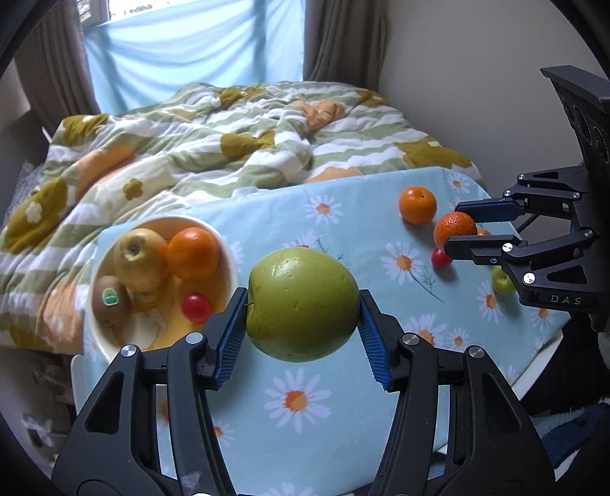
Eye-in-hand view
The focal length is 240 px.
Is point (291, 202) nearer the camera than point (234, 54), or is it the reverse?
point (291, 202)
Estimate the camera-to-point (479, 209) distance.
144 mm
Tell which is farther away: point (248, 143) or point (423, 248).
point (248, 143)
